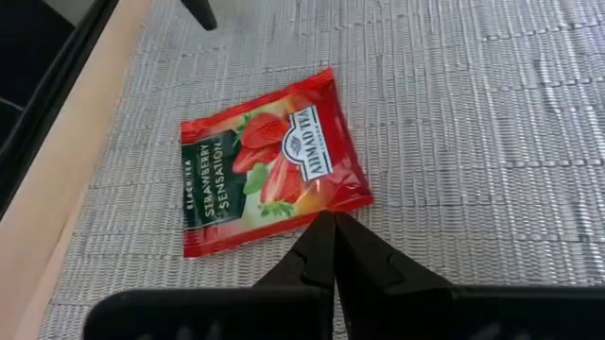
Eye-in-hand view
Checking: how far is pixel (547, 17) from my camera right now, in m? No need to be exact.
0.12 metres.

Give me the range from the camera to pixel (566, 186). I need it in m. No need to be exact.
0.10 metres.

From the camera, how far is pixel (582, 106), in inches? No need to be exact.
4 inches.

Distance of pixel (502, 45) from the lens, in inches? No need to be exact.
5 inches.

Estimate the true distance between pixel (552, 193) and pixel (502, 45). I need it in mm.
61 millimetres.

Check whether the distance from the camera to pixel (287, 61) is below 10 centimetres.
No.

